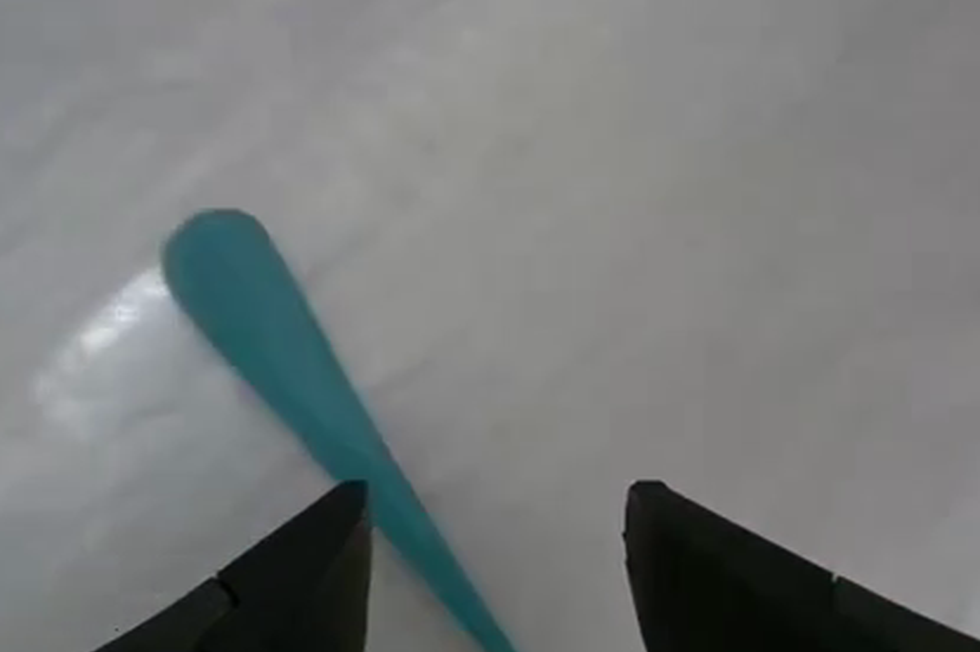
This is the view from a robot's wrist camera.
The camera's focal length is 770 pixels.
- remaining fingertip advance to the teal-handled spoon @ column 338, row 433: 1.2 in
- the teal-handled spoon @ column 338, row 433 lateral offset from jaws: 1.0 in to the left
